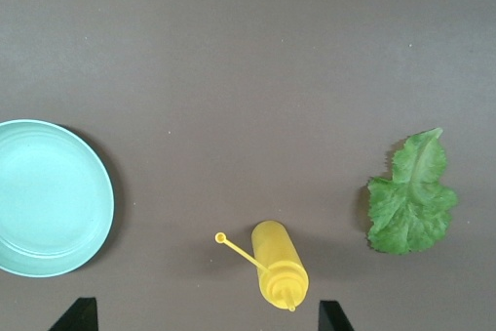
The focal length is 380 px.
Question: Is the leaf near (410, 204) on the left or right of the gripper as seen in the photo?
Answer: right

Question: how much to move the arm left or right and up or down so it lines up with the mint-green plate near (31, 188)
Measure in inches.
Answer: 9.7 to the left; 0.0 up

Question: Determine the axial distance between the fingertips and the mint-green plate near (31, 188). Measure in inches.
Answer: 12.5

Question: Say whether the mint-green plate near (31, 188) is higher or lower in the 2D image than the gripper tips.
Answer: higher

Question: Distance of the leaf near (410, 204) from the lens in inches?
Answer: 18.9

